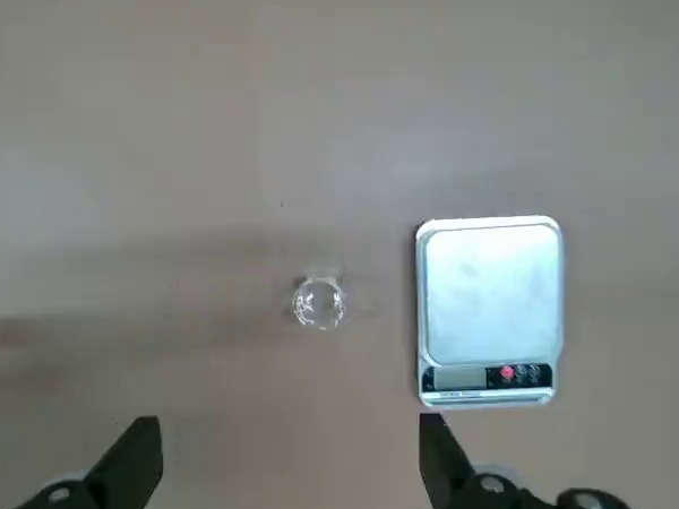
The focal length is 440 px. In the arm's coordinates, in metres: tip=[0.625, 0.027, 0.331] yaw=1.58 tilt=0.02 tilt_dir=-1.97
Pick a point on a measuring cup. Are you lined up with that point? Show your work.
Measuring cup: at (319, 303)
Going straight down, the gripper lands at: (316, 281)
Offset right in the image ≈ 0.003 m
Offset up in the image ≈ -0.024 m
Image right, in the arm's axes = (cos(yaw), sin(yaw)) = (cos(1.58), sin(1.58)) = (-0.009, 1.000)
Image up, in the arm's axes = (-sin(yaw), cos(yaw)) = (-1.000, -0.009)
Move = offset right × image right + offset up × image up = 0.003 × (-0.009, 1.000) + (-0.024) × (-1.000, -0.009) = (0.024, 0.003) m
Goal = tip + move = (0.625, 0.027) + (0.024, 0.003) = (0.649, 0.030) m
Length of the move = √(0.024² + 0.003²) = 0.024 m
Lined up (within 0.02 m)? 0.024 ≥ 0.02, so no
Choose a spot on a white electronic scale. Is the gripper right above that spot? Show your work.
White electronic scale: at (489, 310)
Going straight down, the gripper lands at: (316, 281)
Offset right in the image ≈ 0.176 m
Offset up in the image ≈ -0.027 m
Image right, in the arm's axes = (cos(yaw), sin(yaw)) = (cos(1.58), sin(1.58)) = (-0.009, 1.000)
Image up, in the arm's axes = (-sin(yaw), cos(yaw)) = (-1.000, -0.009)
Move = offset right × image right + offset up × image up = 0.176 × (-0.009, 1.000) + (-0.027) × (-1.000, -0.009) = (0.025, 0.176) m
Goal = tip + move = (0.625, 0.027) + (0.025, 0.176) = (0.650, 0.203) m
Length of the move = √(0.025² + 0.176²) = 0.178 m
Lined up (within 0.02 m)? 0.178 ≥ 0.02, so no
